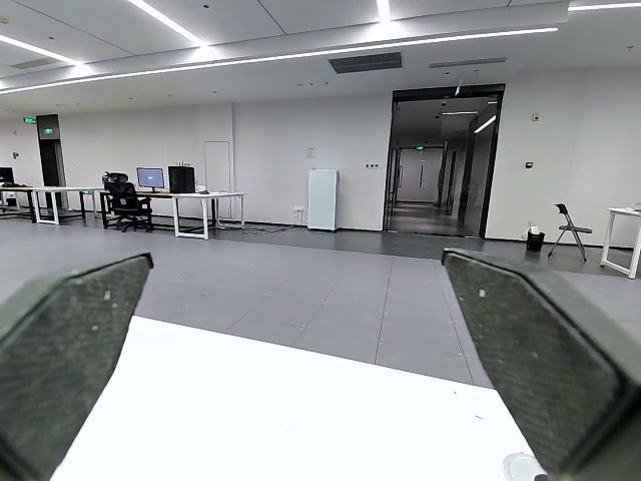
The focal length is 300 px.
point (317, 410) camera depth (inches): 14.9
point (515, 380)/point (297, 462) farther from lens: point (297, 462)
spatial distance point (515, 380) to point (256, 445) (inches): 13.2
